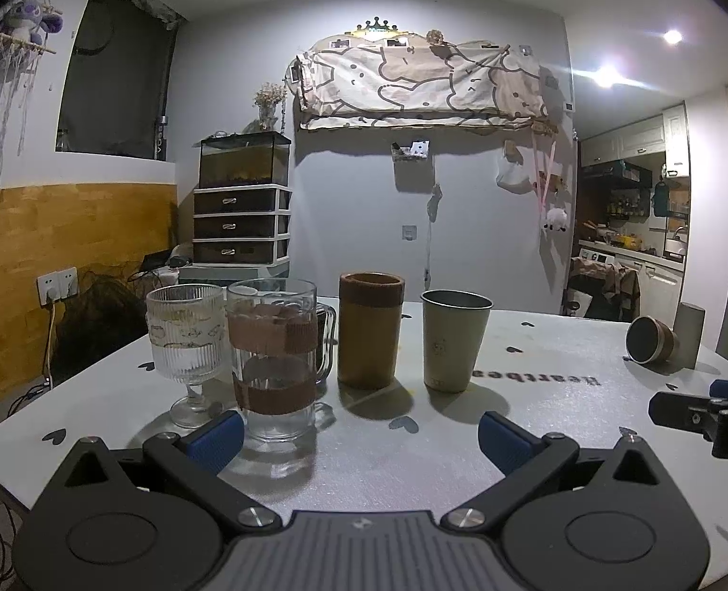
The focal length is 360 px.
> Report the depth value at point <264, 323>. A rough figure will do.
25 cm
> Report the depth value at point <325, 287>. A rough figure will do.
136 cm
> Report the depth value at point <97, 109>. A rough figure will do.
87 cm
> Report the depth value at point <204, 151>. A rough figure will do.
113 cm
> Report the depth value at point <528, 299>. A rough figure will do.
127 cm
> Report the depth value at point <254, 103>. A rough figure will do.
124 cm
